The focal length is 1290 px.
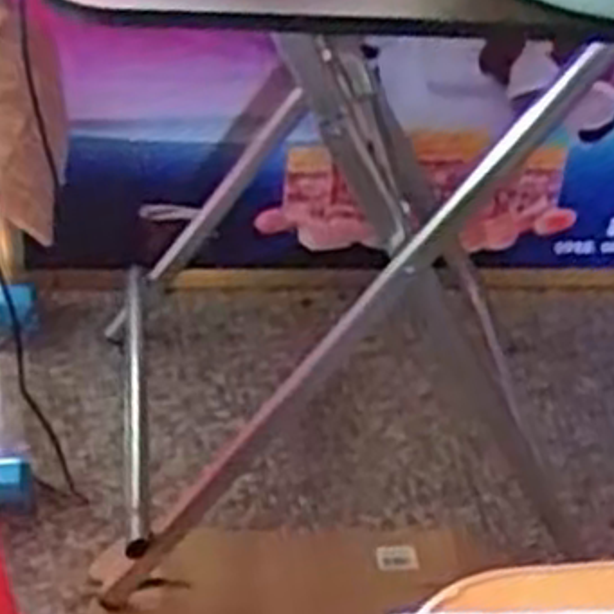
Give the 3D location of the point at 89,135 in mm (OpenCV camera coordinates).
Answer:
(-262, -206, 1544)

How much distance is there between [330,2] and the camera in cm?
83.3

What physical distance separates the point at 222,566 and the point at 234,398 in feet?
0.877

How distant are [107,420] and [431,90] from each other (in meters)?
0.548

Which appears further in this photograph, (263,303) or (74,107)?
(263,303)

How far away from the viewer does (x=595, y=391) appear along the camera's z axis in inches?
62.56

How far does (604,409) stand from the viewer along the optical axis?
1560 mm

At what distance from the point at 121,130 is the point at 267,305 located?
31.5 centimetres

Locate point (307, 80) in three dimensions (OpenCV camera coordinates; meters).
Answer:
(0.000, -0.255, 1.437)

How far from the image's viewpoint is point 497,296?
1.730 metres

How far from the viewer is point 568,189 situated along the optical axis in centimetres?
165.9

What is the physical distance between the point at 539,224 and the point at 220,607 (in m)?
0.683

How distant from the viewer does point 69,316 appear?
1.616 m

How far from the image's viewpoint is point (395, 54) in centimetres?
148.4

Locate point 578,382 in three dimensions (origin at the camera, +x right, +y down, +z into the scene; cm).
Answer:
(33.8, 9.4, 160.4)

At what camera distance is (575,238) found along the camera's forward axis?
1.705 m

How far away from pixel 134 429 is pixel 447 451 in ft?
1.210

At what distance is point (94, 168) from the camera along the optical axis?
1.591m

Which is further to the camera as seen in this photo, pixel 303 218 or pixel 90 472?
pixel 303 218

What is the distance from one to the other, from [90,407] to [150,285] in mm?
180
